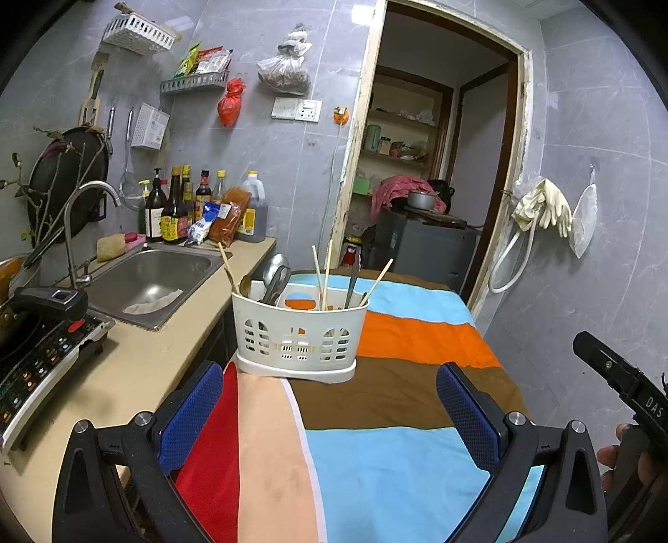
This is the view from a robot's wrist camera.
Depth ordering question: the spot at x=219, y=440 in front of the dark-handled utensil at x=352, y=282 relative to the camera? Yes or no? yes
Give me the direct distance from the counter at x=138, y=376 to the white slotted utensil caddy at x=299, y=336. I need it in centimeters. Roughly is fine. about 25 centimeters
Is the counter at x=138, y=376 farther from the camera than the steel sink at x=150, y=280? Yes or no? no
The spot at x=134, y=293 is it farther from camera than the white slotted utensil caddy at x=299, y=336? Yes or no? yes
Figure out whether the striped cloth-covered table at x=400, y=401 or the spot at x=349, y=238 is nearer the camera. the striped cloth-covered table at x=400, y=401
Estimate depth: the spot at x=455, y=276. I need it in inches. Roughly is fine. about 57 inches
